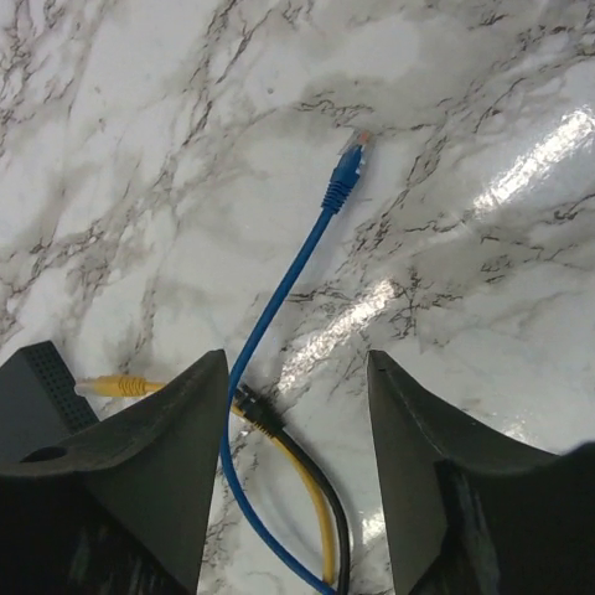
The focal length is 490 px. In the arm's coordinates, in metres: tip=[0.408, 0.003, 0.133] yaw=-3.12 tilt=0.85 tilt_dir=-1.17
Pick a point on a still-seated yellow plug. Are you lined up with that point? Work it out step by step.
Still-seated yellow plug: pixel (118, 384)
Spot straight below the gripper: (390, 315)
Error right in the image ≈ -0.161 m
Error up in the image ≈ -0.046 m
Image right, in the arm's axes = (cos(yaw), sin(yaw)) = (cos(-3.12), sin(-3.12)) = (-1.000, -0.022)
Image up, in the arm's axes = (-sin(yaw), cos(yaw)) = (0.022, -1.000)
Move = error right * image right + error up * image up = -0.161 * (-1.000, -0.022) + (-0.046) * (0.022, -1.000) = (0.160, 0.050) m
Goal = tip + move = (0.408, 0.003) + (0.160, 0.050) = (0.568, 0.053) m
Distance to move = sqrt(0.160^2 + 0.050^2) = 0.168 m
Lined up (within 0.02 m)? 0.168 >= 0.02, so no
